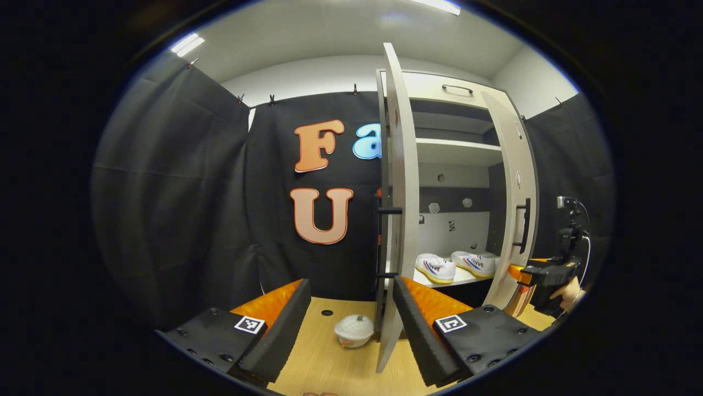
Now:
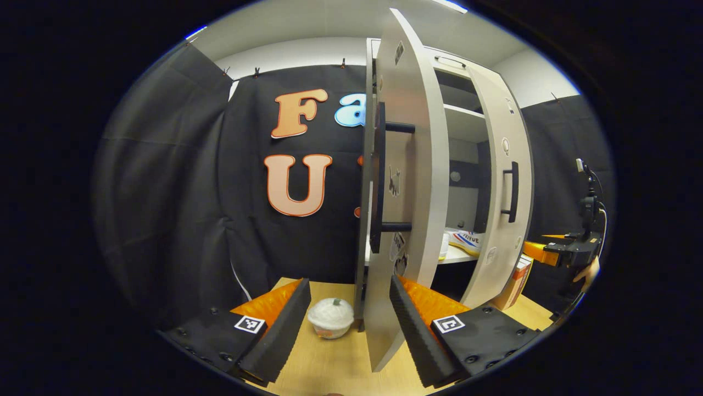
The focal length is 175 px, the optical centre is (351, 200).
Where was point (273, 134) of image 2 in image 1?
[297, 168]
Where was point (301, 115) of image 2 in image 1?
[321, 149]
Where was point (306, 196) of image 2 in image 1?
[331, 226]
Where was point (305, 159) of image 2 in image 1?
[328, 193]
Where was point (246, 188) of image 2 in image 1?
[273, 218]
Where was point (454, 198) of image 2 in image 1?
[467, 221]
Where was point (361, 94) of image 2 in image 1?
[376, 124]
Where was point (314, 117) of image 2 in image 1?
[334, 151]
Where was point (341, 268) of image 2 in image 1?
[362, 288]
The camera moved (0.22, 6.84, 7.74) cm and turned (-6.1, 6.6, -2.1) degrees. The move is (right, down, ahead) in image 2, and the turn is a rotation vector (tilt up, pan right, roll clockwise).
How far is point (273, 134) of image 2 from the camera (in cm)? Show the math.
In image 1: (297, 168)
Lens distortion: too large to triangulate
Depth ≈ 78.4 cm
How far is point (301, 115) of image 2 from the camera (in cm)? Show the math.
In image 1: (321, 149)
Lens distortion: too large to triangulate
Depth ≈ 78.6 cm
